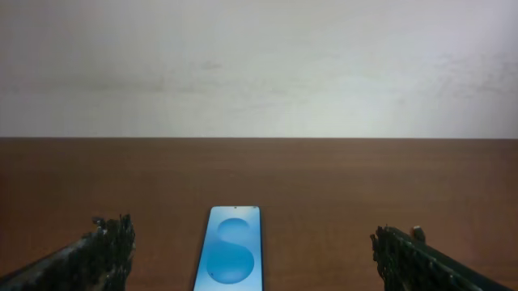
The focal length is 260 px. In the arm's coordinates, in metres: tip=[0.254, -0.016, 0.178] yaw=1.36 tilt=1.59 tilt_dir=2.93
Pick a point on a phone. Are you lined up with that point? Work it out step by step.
Phone: pixel (231, 259)
Going straight down, the gripper lands: below the image
Error right in the image ~ -0.029 m
Error up in the image ~ 0.151 m
Image right, in the arm's axes = (cos(yaw), sin(yaw)) = (cos(1.36), sin(1.36)) = (0.209, 0.978)
Image up, in the arm's axes = (-sin(yaw), cos(yaw)) = (-0.978, 0.209)
Move = error right * image right + error up * image up = -0.029 * (0.209, 0.978) + 0.151 * (-0.978, 0.209) = (-0.154, 0.003) m
Target = tip + move = (0.254, -0.016) + (-0.154, 0.003) = (0.100, -0.013) m
Distance to move = sqrt((-0.154)**2 + 0.003**2) = 0.154 m
Lined up (within 0.02 m)? 0.154 >= 0.02, so no
